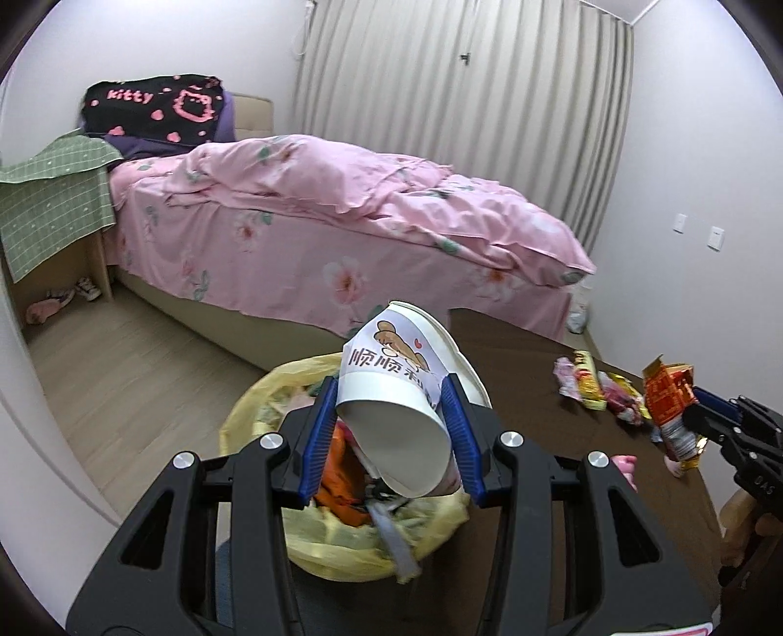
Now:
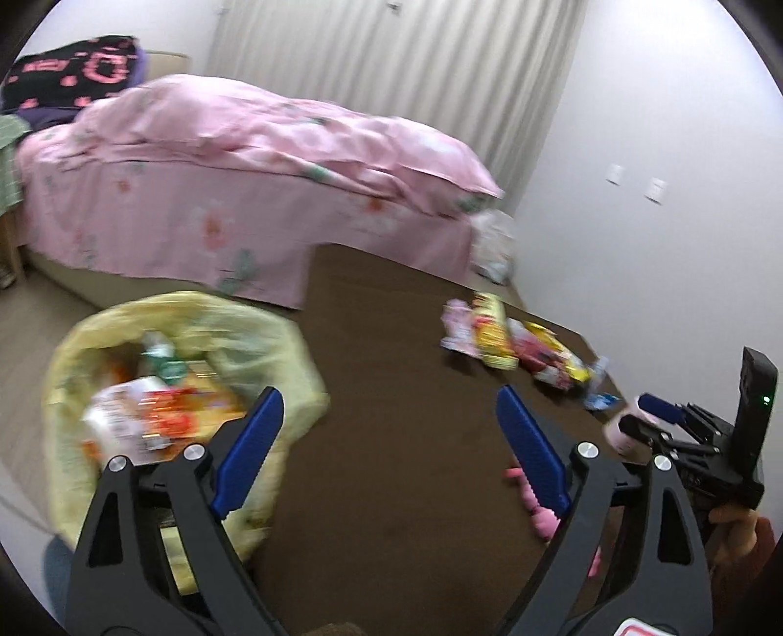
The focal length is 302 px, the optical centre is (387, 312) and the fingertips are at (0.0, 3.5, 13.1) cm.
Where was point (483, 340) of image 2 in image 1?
[584, 388]
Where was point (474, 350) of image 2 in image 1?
[578, 395]
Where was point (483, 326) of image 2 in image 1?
[583, 377]
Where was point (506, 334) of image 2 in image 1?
[598, 384]
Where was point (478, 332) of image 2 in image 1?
[580, 383]
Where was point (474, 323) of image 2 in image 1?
[577, 376]
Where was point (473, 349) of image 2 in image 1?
[577, 395]
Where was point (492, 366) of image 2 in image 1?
[589, 407]
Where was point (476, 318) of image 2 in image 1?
[578, 372]
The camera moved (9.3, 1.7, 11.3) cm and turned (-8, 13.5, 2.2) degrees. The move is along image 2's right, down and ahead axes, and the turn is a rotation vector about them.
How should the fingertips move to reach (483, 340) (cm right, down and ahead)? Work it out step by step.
In image 1: (584, 388)
Lens distortion: too large to triangulate
Depth by eye ≈ 32.4 cm
Right of the camera ≈ 10.6 cm
Down from the camera ≈ 3.1 cm
Offset = (right, down, depth) - fingertips = (10.6, 3.1, 32.4) - (0.0, 3.5, 13.1) = (10.6, -0.4, 19.3) cm
Between the fingers? no
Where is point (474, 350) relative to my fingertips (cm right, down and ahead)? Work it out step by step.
In image 1: (578, 395)
Lens distortion: too large to triangulate
Depth by eye ≈ 30.6 cm
Right of the camera ≈ 9.1 cm
Down from the camera ≈ 4.0 cm
Offset = (right, down, depth) - fingertips = (9.1, 4.0, 30.6) - (0.0, 3.5, 13.1) = (9.1, 0.5, 17.5) cm
Between the fingers? no
